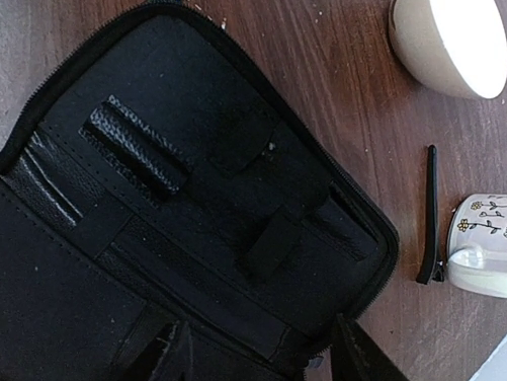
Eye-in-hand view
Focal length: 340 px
To push the black case located at [160, 239] off the farther of the photo's left and right edges, which side of it do I poke, left or right?
A. right
B. left
Answer:
B.
If this photo were mirrored side-to-side, on which side of centre would the black case located at [160, 239] be: left or right?
A. left
B. right
Answer:
B.
